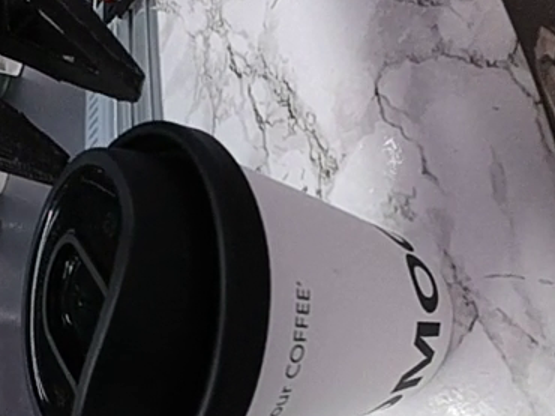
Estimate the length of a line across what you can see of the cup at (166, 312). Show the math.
Actual size ≈ 10.1 cm
Opposite edges: (33, 242), (359, 415)
Apparent size = √((359 - 33)² + (415 - 242)²) = 369 px
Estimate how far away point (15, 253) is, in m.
0.58
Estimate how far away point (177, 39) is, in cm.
34.5
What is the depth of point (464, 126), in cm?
17.3
